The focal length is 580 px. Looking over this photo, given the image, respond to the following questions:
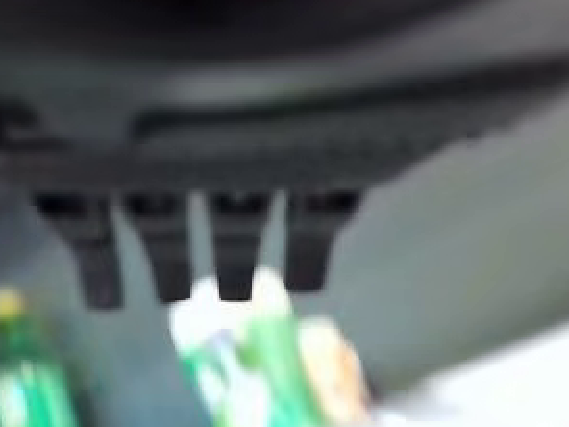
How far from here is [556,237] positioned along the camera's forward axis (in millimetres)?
459

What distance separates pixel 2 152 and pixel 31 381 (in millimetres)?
388

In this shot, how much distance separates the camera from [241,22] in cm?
5.3

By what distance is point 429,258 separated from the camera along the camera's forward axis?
0.48m

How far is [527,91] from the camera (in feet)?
0.20

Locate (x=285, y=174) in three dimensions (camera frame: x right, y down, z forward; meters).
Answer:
(0.000, -0.005, 0.075)

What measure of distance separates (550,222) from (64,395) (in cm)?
38.7

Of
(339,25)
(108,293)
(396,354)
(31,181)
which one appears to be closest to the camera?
(339,25)

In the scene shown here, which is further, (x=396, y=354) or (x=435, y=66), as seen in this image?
(x=396, y=354)

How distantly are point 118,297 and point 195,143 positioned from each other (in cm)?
6.2

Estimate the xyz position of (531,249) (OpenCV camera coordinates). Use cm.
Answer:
(18.4, 3.0, 46.3)

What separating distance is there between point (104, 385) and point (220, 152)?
18.07 inches

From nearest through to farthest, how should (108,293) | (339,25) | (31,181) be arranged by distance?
(339,25) → (31,181) → (108,293)

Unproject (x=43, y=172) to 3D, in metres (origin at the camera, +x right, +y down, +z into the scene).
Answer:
(-0.030, -0.005, 0.072)

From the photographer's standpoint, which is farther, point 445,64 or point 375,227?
point 375,227

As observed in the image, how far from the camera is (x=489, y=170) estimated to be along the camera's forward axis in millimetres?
496

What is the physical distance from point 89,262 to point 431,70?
74 millimetres

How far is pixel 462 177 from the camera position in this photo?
50.0cm

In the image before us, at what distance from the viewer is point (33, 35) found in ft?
0.17

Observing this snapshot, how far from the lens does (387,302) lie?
47.8 centimetres

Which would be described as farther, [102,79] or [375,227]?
[375,227]

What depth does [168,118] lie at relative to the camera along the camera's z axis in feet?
0.20
